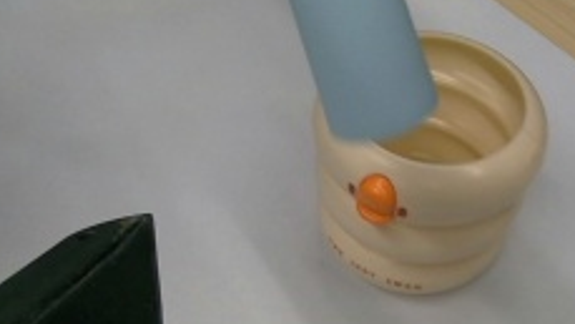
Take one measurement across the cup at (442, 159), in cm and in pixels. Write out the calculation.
Actual size ≈ 12.1 cm
Endpoints: (326, 237), (537, 96)
Size in the image = sqrt((537 - 326)^2 + (237 - 96)^2) = 254 px
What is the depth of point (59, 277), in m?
0.07
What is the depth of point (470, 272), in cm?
27.3
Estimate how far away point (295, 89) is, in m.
0.37
